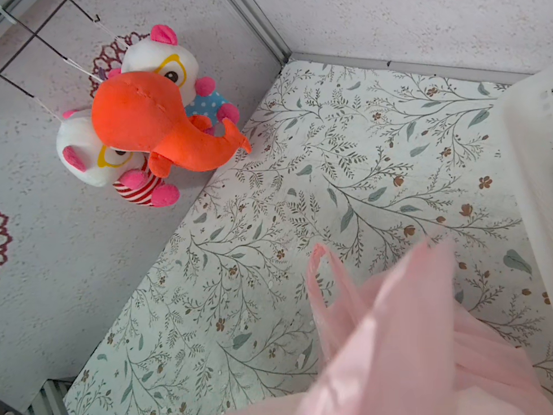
the point at (42, 334) range from camera = 78.2 cm
the point at (468, 288) camera distance = 38.4 cm
straight-line distance the point at (251, 60) to the point at (42, 334) = 60.9 cm
the point at (54, 200) depth beyond the point at (43, 40) = 11.8 cm
the point at (54, 200) / the point at (220, 228) distance = 26.8 cm
